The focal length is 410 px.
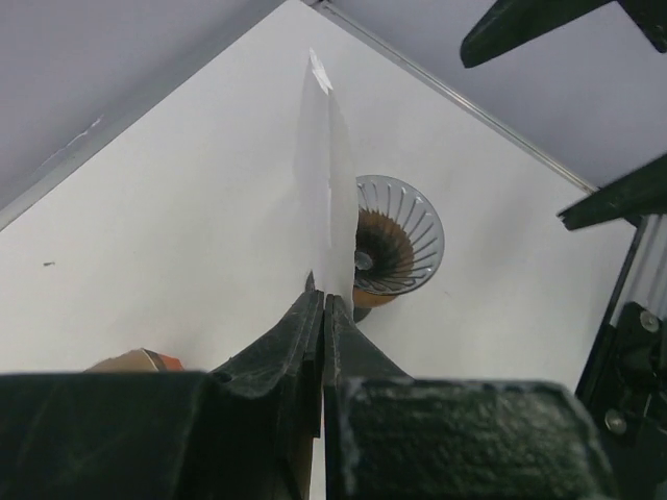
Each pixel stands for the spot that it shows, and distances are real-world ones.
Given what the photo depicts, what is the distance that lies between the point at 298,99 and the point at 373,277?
367mm

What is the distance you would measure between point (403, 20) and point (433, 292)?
47.5 cm

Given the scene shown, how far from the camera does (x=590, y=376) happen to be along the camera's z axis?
550mm

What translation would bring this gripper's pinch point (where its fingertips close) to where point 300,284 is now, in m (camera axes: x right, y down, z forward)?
(-0.043, 0.023, 0.370)

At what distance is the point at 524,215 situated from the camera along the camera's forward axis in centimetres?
62.4

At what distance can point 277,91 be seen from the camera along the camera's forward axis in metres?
0.620

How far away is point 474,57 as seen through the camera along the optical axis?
0.172 m

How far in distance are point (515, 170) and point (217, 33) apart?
1.707 feet

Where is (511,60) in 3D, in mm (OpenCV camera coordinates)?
(276, -308, 644)

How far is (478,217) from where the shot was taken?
60.7cm

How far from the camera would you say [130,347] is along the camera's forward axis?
458 mm

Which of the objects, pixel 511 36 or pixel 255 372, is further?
pixel 511 36

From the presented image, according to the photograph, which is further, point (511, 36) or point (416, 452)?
point (511, 36)

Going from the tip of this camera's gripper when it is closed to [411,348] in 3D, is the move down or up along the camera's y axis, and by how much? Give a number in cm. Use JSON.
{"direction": "down", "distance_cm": 10.4}

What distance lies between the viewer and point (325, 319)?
113mm

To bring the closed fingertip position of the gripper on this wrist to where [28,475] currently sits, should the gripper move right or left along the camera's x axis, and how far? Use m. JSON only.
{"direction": "left", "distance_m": 0.018}

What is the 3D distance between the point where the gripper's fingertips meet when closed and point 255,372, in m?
0.075

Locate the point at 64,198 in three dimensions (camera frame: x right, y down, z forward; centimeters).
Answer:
(-34.2, -6.9, 50.3)

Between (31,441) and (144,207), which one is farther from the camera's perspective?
(144,207)

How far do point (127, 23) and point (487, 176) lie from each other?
1.759 feet

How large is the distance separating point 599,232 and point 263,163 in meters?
0.533

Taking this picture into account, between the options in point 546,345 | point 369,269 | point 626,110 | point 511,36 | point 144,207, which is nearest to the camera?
point 511,36

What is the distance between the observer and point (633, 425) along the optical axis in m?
0.530

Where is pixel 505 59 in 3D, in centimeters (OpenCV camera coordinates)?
(26.9, -31.1, 64.7)

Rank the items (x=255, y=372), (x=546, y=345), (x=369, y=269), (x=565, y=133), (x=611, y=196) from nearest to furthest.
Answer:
(x=255, y=372) → (x=611, y=196) → (x=369, y=269) → (x=546, y=345) → (x=565, y=133)

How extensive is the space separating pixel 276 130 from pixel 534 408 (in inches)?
23.79

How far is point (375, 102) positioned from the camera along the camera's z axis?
649 mm
